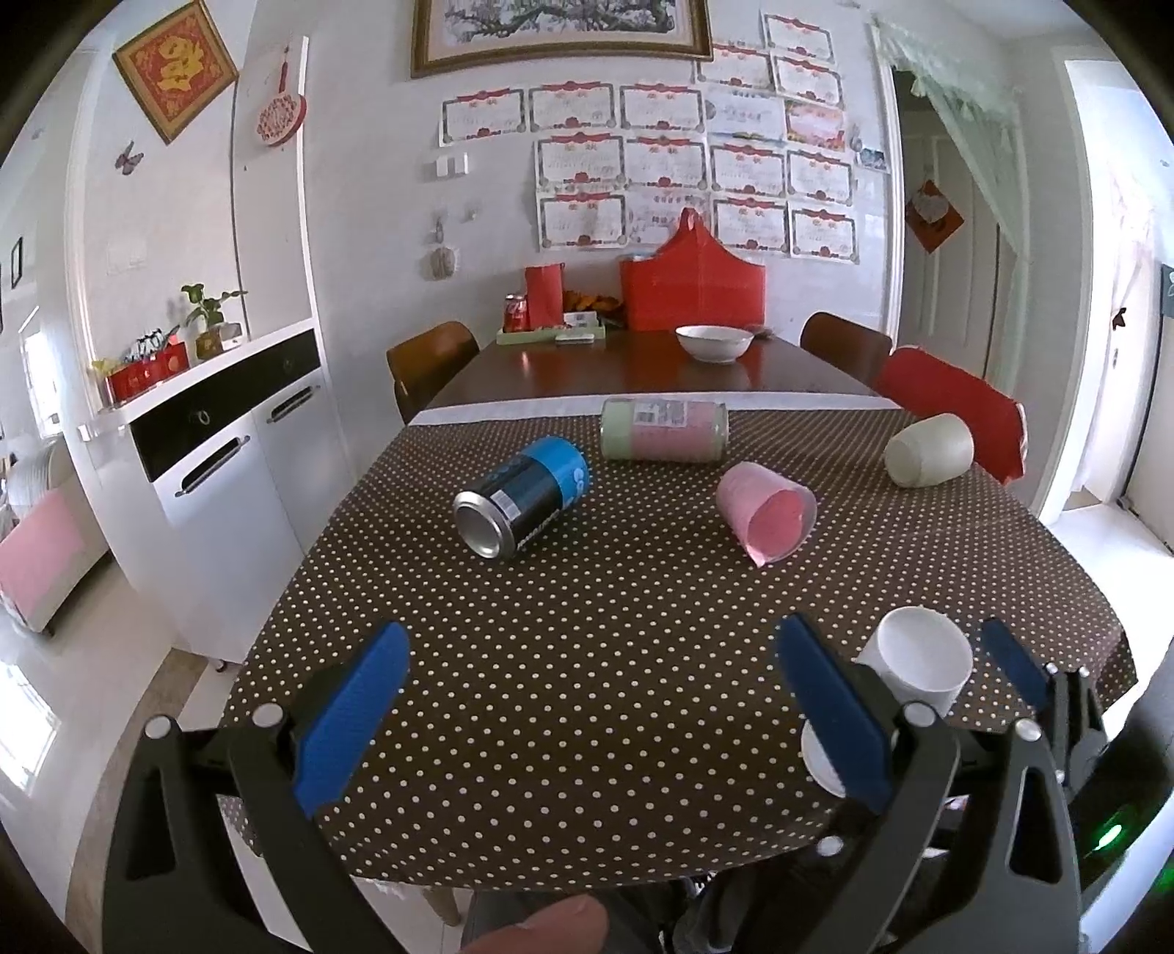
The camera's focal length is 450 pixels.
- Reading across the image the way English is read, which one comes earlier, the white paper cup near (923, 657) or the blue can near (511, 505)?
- The blue can.
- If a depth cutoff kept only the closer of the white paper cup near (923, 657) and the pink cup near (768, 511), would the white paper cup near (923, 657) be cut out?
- No.
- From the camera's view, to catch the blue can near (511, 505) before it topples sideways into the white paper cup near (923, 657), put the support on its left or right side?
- Right.
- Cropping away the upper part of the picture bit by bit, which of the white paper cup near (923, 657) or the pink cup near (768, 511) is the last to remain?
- The white paper cup.
